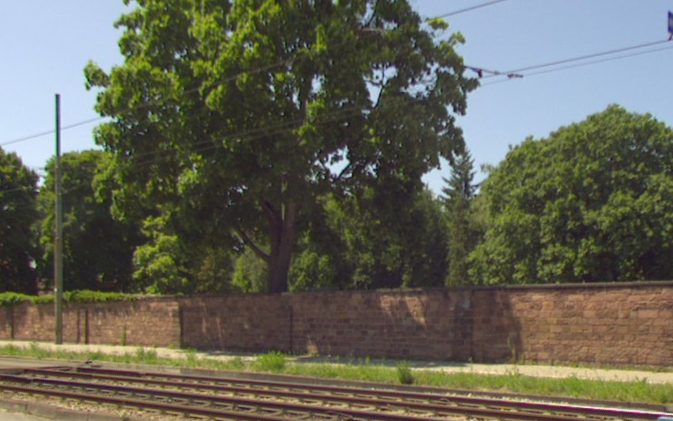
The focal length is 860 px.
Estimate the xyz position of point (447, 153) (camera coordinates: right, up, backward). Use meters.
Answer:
(3.23, 1.57, -24.92)

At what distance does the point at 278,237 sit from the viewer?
30390 mm

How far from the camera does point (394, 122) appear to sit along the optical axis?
24763 millimetres

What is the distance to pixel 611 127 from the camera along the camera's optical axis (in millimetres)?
63479

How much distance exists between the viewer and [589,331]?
20959 mm

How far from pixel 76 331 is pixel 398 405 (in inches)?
984

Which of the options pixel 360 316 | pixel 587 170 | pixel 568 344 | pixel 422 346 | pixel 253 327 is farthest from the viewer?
pixel 587 170

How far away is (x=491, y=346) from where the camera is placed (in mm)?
22836

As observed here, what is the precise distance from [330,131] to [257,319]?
6930mm

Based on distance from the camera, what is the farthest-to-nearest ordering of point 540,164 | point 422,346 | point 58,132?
point 540,164, point 58,132, point 422,346

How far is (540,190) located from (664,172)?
10219mm

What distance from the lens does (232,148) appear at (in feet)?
81.4

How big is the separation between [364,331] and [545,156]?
43744mm

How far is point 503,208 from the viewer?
233ft

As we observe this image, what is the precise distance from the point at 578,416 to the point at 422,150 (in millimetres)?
12527

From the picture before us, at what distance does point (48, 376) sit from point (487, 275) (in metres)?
46.9

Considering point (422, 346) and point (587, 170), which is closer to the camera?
point (422, 346)

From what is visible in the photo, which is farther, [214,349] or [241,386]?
[214,349]

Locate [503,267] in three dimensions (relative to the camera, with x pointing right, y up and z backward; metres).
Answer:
(12.70, -4.21, -64.62)

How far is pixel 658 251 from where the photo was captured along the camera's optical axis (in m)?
64.2

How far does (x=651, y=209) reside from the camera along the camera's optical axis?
59967mm

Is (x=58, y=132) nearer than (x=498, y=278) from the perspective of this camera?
Yes

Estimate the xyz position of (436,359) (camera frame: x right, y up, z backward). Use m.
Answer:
(2.89, -4.13, -24.16)
